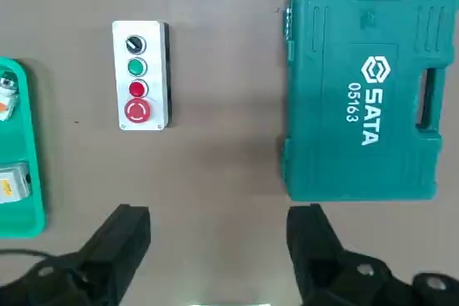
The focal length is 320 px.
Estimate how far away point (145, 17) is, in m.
0.540
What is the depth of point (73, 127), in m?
0.581
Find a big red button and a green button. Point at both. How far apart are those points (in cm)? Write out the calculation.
Big red button: pixel (137, 109), depth ≈ 49.0 cm
Green button: pixel (135, 66), depth ≈ 48.4 cm
Offset in the image plane ≈ 6.5 cm
Depth offset = 49.0 - 48.4 = 0.6 cm
Total distance = sqrt(offset in the image plane^2 + depth offset^2) = sqrt(6.5^2 + 0.6^2) = 6.5 cm
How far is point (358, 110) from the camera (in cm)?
50.4
